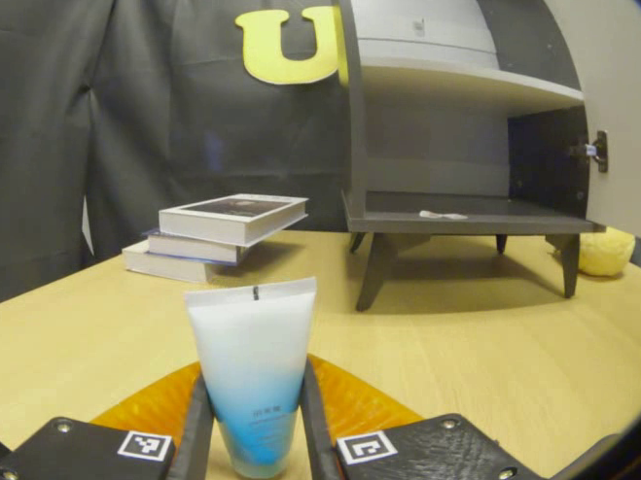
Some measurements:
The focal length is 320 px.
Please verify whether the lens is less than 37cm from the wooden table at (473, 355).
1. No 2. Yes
2
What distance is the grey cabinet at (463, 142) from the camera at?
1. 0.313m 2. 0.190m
1
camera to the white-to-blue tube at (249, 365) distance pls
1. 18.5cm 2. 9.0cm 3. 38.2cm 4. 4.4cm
2
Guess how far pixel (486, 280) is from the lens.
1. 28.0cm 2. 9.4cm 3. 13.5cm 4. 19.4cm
1
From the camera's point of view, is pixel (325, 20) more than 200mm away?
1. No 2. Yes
2
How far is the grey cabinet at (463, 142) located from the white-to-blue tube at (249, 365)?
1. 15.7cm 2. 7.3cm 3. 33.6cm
3
